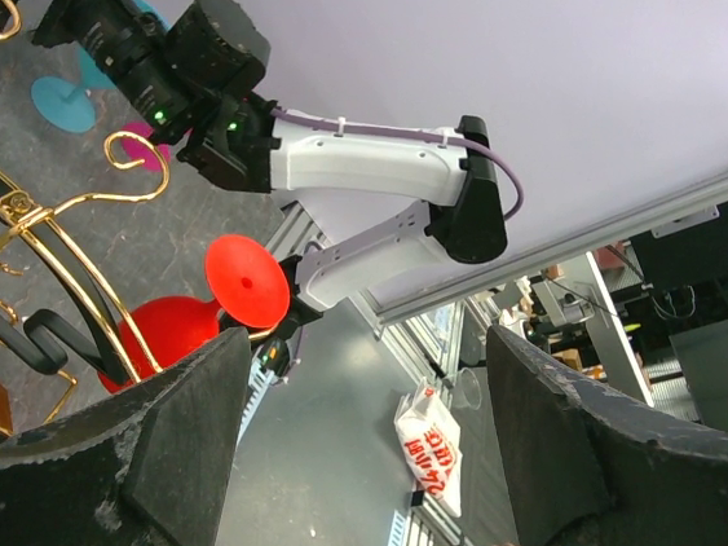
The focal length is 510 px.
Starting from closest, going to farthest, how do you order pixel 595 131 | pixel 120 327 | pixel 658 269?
pixel 120 327 → pixel 595 131 → pixel 658 269

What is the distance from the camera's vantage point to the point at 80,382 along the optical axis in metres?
0.520

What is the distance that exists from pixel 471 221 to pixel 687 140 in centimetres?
46.7

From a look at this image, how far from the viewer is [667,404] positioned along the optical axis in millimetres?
3840

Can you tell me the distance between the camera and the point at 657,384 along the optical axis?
3.975 metres

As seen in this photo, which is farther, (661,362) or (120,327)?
(661,362)

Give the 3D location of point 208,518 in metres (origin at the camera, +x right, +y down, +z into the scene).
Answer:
(-0.034, 0.053, 0.111)

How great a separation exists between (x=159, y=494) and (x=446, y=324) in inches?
49.30

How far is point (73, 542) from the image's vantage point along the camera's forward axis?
0.208ft

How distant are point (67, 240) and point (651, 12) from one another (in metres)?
0.739

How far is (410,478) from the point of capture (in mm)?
931

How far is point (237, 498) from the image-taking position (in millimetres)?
618

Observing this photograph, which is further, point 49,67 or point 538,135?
point 538,135

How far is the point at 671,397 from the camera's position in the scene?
3848mm

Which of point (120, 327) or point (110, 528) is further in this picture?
point (120, 327)

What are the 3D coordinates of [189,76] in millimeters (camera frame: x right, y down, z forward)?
(-134, -150, 385)

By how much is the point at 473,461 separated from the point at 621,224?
617 millimetres

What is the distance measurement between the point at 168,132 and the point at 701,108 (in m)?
0.717

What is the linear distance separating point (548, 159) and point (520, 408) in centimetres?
76.7

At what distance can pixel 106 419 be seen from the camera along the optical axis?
8.1 cm

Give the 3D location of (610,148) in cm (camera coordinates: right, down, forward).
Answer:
(38.2, -19.3, 76.6)

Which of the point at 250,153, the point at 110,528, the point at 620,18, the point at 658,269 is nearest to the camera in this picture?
the point at 110,528

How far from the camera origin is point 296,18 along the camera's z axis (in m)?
0.755
